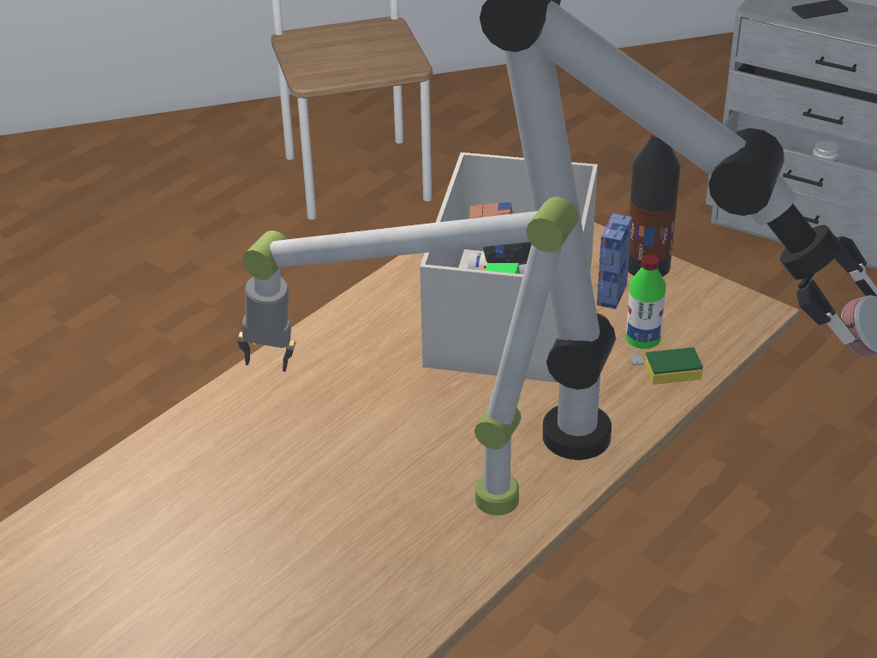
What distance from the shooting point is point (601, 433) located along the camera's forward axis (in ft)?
7.834

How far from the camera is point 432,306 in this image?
2498mm

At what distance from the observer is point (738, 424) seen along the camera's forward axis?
12.445ft

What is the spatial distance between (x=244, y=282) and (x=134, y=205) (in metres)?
0.589

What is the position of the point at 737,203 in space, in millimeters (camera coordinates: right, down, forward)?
(415, -174, 2009)

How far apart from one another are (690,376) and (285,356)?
71.8 centimetres

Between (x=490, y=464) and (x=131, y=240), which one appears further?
(x=131, y=240)

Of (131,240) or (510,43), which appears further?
(131,240)

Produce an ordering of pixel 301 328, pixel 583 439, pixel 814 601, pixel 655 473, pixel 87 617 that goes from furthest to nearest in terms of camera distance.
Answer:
pixel 655 473 → pixel 814 601 → pixel 301 328 → pixel 583 439 → pixel 87 617

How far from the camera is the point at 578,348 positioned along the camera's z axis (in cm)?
225.3

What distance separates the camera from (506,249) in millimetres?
2672

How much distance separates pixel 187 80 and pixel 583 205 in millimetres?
2701

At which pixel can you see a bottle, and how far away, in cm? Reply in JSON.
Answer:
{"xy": [646, 305], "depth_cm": 255.8}

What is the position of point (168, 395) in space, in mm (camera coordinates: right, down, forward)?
(-732, 180, 3922)

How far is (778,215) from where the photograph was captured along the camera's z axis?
79.21 inches

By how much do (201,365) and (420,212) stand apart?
0.967m

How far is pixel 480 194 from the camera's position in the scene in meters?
2.786

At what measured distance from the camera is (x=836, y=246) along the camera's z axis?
2032 millimetres
